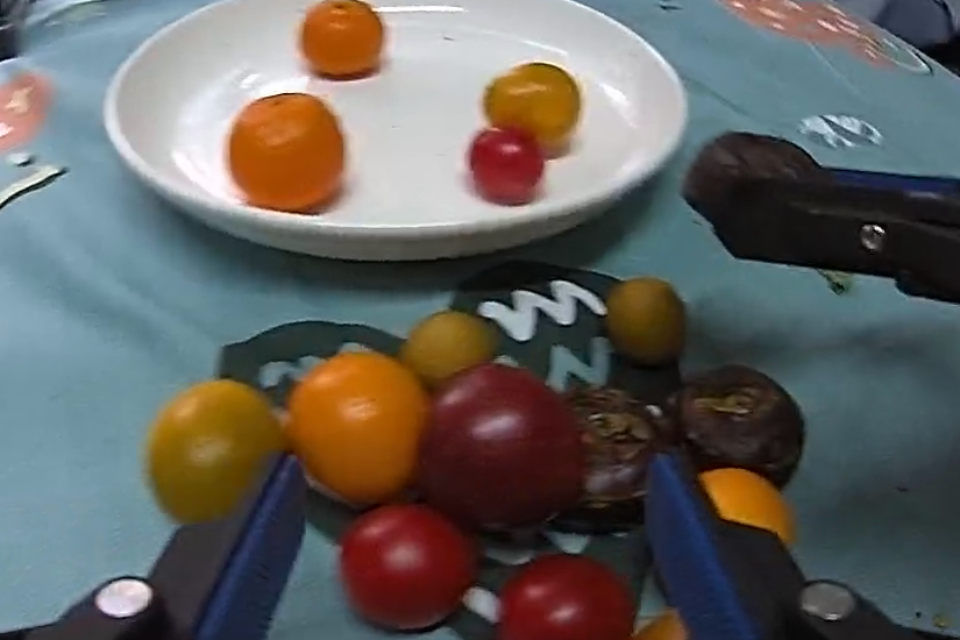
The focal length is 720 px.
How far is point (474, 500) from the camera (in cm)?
15.2
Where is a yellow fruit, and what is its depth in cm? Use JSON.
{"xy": [212, 439], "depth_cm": 15.7}
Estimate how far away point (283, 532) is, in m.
0.100
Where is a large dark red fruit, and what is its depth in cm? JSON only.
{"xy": [503, 443], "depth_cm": 15.0}
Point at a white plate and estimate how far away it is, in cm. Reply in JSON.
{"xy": [450, 29], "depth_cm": 39.5}
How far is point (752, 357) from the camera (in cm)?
23.1
